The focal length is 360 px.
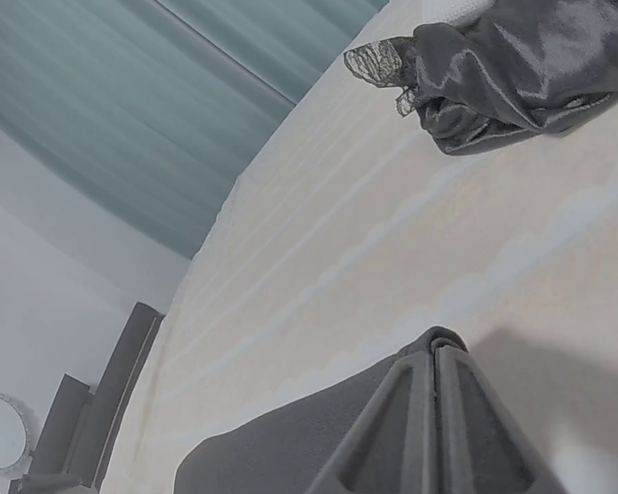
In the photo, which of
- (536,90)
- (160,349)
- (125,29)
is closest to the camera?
(536,90)

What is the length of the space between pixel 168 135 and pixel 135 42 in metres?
0.517

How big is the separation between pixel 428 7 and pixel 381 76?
0.054 metres

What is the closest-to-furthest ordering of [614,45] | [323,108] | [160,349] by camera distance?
[614,45], [323,108], [160,349]

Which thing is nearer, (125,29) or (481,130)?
(481,130)

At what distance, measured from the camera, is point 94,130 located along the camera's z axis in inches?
80.04

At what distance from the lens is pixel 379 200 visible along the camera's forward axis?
245mm

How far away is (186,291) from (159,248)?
5.966 ft

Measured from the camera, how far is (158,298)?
8.457 feet

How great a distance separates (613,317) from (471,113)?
124 mm

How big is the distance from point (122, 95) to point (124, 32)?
36.0 cm

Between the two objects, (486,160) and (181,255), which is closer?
(486,160)

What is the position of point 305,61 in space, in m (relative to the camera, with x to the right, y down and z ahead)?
(-0.047, -0.788, 1.451)

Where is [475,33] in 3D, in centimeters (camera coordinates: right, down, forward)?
(8.0, -10.7, 14.6)

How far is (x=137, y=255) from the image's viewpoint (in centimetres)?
259.0

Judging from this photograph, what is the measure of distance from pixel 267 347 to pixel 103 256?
101.00 inches

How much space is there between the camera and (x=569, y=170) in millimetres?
108

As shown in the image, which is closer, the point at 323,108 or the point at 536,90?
the point at 536,90

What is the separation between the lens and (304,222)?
37.6cm

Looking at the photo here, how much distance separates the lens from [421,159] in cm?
21.9

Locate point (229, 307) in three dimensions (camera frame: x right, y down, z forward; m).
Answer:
(-0.104, 0.079, 0.490)

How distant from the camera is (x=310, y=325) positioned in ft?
0.824

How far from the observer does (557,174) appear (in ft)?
0.371
